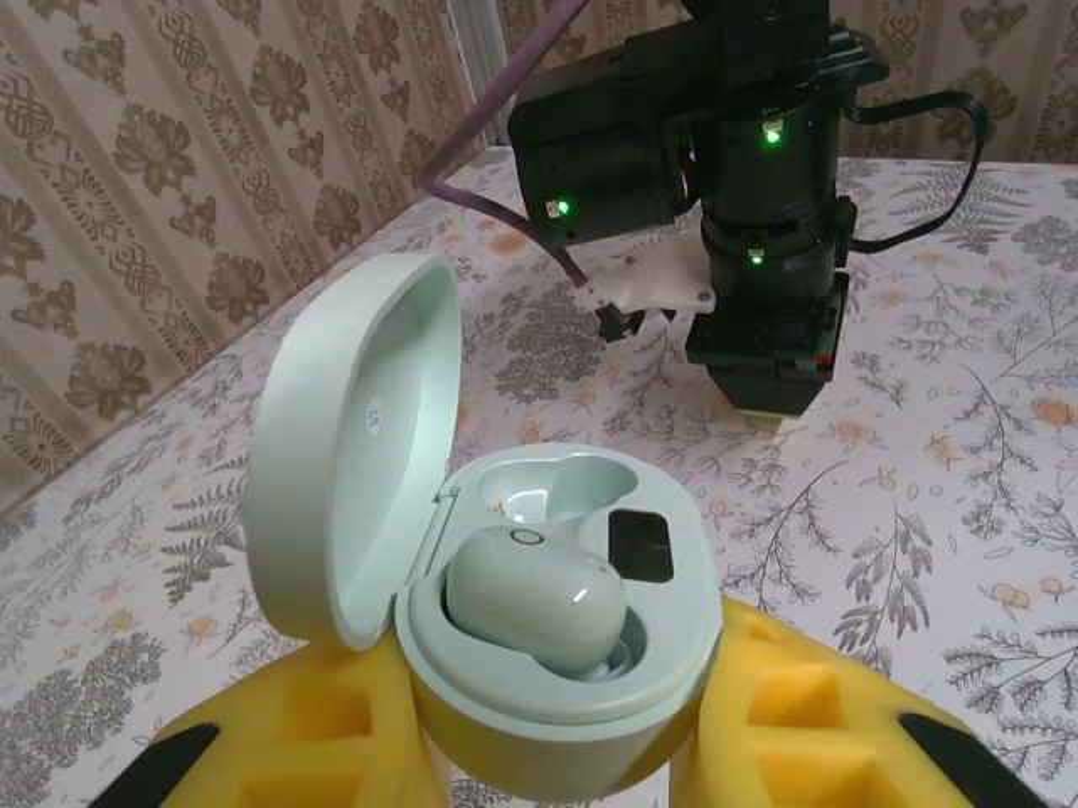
**Question:** What length does the seated earbud have?
A. 0.021 m
B. 0.038 m
**Answer:** A

**Question:** Quick one: depth of the seated earbud?
A. 0.146 m
B. 0.070 m
**Answer:** B

**Question:** What does the seated earbud measure across?
**Answer:** 0.014 m

